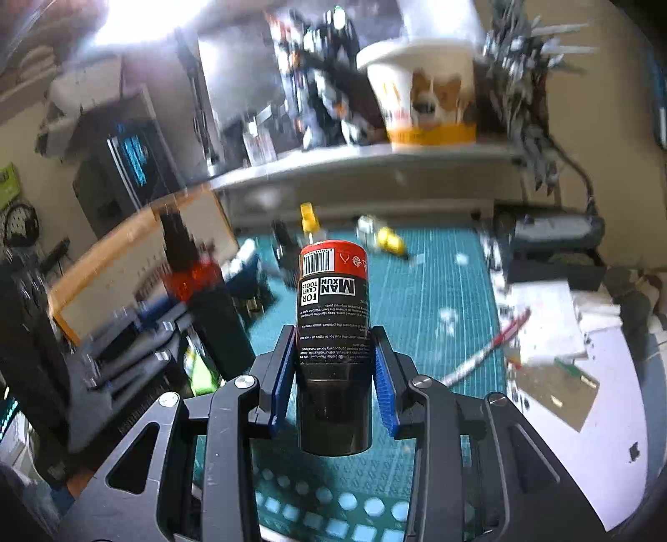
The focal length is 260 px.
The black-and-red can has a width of 1 in.
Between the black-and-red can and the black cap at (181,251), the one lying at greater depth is the black cap.
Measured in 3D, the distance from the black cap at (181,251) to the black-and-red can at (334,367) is 5 in.
